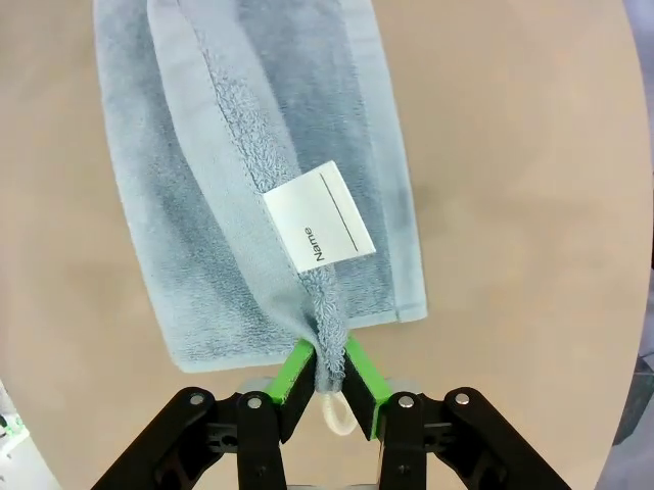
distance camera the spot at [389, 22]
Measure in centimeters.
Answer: About 17.9 cm.
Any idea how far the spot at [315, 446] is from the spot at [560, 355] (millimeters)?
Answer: About 186 mm.
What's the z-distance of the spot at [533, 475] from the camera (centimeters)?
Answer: 7.8 cm or so.
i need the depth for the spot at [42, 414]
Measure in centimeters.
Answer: It's 26.0 cm away.
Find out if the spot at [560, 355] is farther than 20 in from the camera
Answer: No
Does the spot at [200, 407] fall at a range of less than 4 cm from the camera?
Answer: No
